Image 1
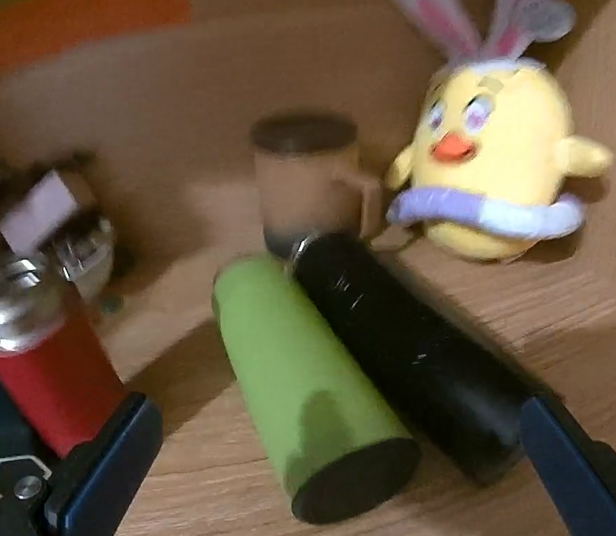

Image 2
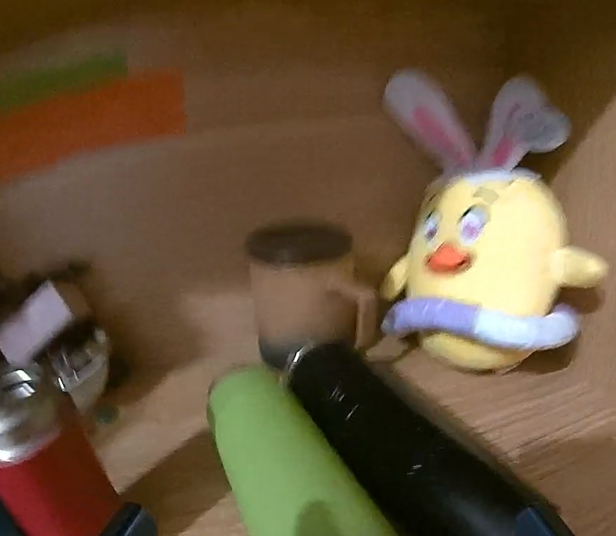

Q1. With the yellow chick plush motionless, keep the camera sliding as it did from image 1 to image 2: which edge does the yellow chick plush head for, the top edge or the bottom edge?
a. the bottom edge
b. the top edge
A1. a.

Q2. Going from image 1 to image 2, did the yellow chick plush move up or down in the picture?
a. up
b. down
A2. b.

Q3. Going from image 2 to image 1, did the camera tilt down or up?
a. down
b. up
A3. a.

